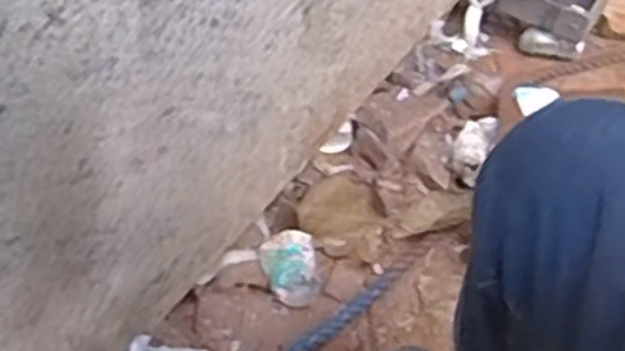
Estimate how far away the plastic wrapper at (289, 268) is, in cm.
103.9
